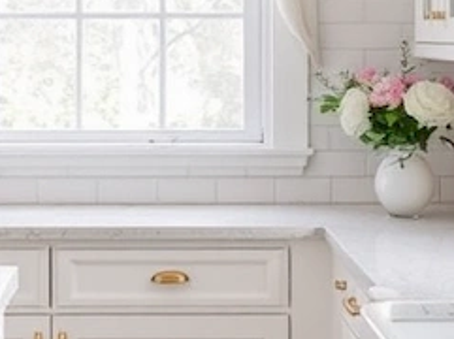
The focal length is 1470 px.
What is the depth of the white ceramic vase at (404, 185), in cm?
415.2
